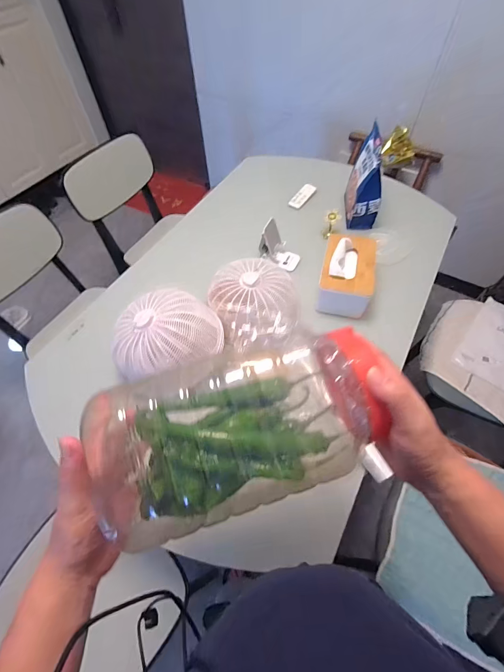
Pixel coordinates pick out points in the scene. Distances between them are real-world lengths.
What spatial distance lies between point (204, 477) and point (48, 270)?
84.19 inches

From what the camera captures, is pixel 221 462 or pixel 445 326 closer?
pixel 221 462

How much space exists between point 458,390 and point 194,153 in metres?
2.321

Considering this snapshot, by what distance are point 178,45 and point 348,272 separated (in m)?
2.124

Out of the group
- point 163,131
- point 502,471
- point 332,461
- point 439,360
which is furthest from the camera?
point 163,131

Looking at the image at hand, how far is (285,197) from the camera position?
42.92 inches

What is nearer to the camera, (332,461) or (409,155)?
(332,461)

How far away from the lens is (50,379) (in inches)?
29.87

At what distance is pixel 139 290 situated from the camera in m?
0.976

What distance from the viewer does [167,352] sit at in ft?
2.014

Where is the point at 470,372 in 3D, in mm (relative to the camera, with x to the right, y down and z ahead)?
(744, 125, 1066)

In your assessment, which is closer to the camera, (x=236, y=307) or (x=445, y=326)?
(x=236, y=307)

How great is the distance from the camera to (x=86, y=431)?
279mm

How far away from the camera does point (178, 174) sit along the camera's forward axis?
8.099ft

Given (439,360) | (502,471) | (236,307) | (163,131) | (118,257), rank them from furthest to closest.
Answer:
(163,131)
(118,257)
(439,360)
(502,471)
(236,307)

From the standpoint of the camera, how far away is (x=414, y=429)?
0.259m

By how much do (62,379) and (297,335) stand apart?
692 mm

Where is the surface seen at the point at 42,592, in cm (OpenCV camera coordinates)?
(-17.0, 20.8, 25.4)

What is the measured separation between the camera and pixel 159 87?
2163 mm

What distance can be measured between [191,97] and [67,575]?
2.599 meters

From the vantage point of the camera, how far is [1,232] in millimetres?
1053

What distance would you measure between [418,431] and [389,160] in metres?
1.477

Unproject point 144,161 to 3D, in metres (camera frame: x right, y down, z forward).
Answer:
(-0.480, -0.775, 1.391)
